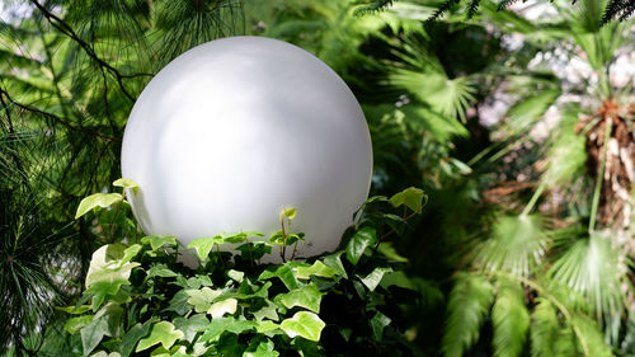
- The plant stem at (600, 175) — depth (meters)? Answer in JSON.
- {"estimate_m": 2.00}
- 0.7 m — is the spot at (60, 211) closer than that to the camera? Answer in JSON.
- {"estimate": false}
- Assess if the spot at (617, 118) is at a larger distance from the camera than the glossy white sphere. Answer in JSON.
- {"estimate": true}
- distance from the ivy leaf at (107, 273) to the plant stem at (600, 175) (meters)? Answer in JSON.
- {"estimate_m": 1.28}
- Can you tell how far the ivy leaf at (107, 273) is from the camera (meters)? Answer in JSON.
- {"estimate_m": 1.05}
